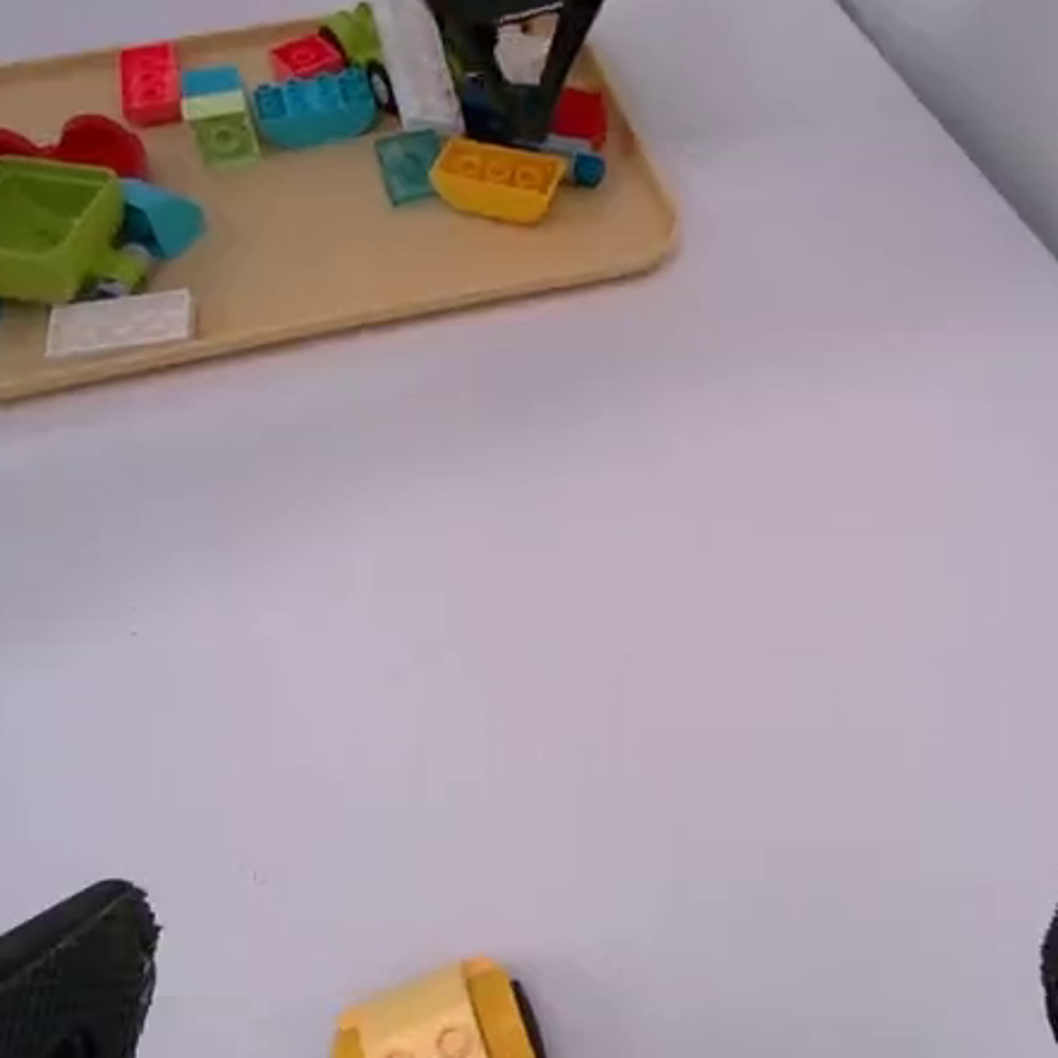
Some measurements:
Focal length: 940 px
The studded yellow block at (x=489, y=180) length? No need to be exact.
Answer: 6 cm
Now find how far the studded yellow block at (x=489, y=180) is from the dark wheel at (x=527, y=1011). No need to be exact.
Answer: 39 cm
